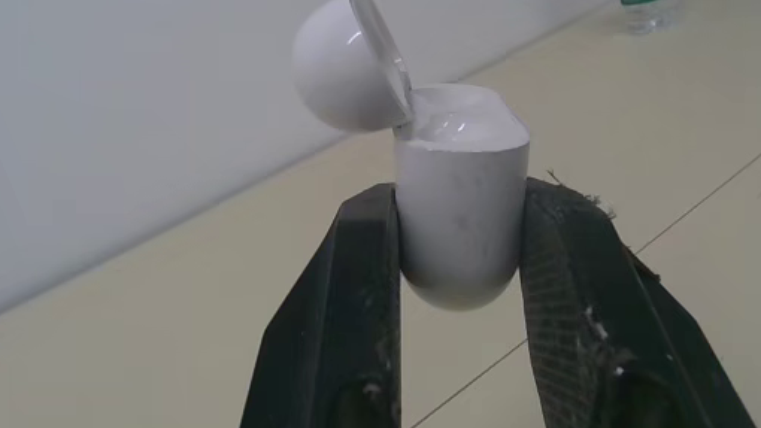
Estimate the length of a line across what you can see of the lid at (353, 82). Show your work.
Physical span ≈ 1.9 cm
Opposite edges: (317, 9), (377, 129)
Apparent span = √((377 - 317)² + (129 - 9)²) = 134 px
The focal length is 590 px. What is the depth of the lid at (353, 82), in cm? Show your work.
Distance from the camera = focal length · physical span / apparent span = 590 · 1.9 / 134 = 8.4 cm
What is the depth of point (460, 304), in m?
0.09
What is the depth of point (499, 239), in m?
0.09
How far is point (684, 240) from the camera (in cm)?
32.2
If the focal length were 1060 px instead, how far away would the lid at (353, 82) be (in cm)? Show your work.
Distance from the camera = focal length · physical span / apparent span = 1060 · 1.9 / 134 = 15.0 cm
